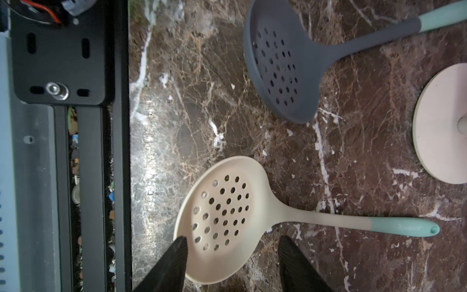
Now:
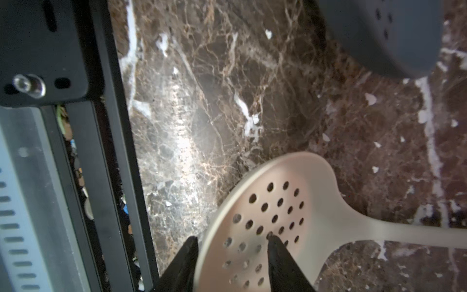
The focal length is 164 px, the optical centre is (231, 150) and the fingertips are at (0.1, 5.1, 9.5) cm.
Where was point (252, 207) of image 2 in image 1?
[214, 189]
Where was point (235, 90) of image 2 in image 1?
[209, 116]
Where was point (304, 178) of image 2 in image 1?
[249, 176]
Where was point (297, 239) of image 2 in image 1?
[243, 221]
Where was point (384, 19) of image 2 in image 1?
[291, 92]
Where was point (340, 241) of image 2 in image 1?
[271, 222]
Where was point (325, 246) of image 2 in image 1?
[262, 226]
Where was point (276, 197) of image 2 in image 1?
[230, 186]
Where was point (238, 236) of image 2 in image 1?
[204, 207]
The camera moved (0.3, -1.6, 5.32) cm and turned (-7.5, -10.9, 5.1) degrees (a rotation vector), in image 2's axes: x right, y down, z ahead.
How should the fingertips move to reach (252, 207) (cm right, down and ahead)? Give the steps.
Same point in image 1: (214, 189)
Lens distortion: small
Without the rotation = (214, 189) rotated by (7.5, 10.9, -5.1) degrees = (248, 167)
Shift in y = 167 - 207 = -40 px
Pixels from centre = 167 - 150 = 17 px
Depth = (focal length · move down - pixels from centre · move ahead) / shift = (164 · (-1.6) - 17 · 5.32) / (-40) = (-262.4 - 90.44) / (-40) = -352.84 / (-40) = 8.8 cm
Right of the camera ≈ 1.2 cm
Down from the camera ≈ 2.9 cm
Offset = (right, down, depth) - fingertips = (1.2, 2.9, 8.8) - (0.1, 5.1, 9.5) = (1.1, -2.2, -0.7) cm
Between the fingers? no
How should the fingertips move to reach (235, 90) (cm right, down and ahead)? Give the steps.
Same point in image 1: (209, 116)
Lens distortion: small
Without the rotation = (209, 116) rotated by (7.5, 10.9, -5.1) degrees = (236, 94)
Shift in y = 94 - 90 = 4 px, too small to triangulate
Depth ≈ 10.8 cm
Right of the camera ≈ 0.3 cm
Down from the camera ≈ -3.7 cm
Offset = (right, down, depth) - fingertips = (0.3, -3.7, 10.8) - (0.1, 5.1, 9.5) = (0.2, -8.8, 1.3) cm
Between the fingers? no
